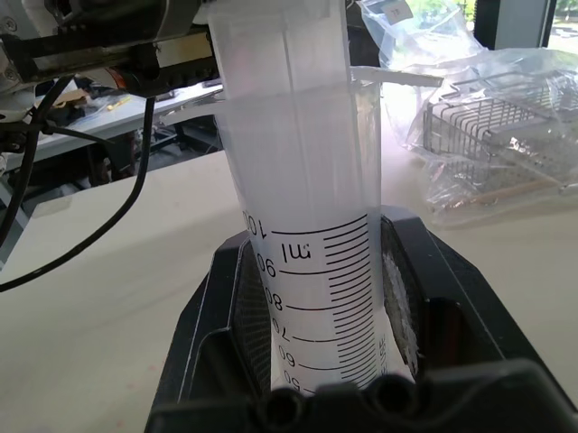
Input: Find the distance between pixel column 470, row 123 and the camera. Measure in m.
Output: 0.367 metres
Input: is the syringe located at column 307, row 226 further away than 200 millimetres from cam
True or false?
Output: False
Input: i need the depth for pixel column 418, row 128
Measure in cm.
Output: 45.0 centimetres
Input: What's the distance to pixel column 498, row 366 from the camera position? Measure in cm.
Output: 6.0 centimetres
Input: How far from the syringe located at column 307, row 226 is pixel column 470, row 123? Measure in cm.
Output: 36.1 centimetres
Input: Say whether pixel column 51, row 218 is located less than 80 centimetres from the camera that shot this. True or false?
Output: True
